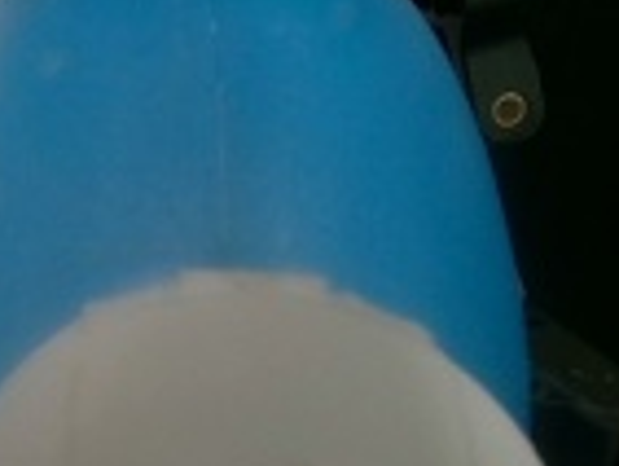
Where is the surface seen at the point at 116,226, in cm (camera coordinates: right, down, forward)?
(-1.3, 0.0, 6.1)

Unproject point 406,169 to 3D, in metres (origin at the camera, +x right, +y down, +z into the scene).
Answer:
(0.006, -0.004, 0.072)

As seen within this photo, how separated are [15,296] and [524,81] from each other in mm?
102

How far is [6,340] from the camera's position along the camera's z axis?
0.199 ft

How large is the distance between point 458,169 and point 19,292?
0.035 metres

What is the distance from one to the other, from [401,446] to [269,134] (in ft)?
0.076

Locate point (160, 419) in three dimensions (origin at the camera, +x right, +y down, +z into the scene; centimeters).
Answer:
(-0.8, 1.0, 5.2)

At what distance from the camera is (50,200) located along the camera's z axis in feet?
0.210

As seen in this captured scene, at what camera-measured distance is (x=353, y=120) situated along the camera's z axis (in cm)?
7.1

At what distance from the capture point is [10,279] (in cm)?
6.2

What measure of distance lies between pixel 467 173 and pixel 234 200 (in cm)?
2.3

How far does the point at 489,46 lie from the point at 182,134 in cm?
8.9

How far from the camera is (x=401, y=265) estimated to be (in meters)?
0.067

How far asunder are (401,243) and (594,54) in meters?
0.443

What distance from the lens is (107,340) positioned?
0.177ft

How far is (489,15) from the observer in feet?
0.473

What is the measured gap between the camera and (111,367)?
5.3cm

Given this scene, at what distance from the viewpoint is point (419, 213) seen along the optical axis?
0.233 ft
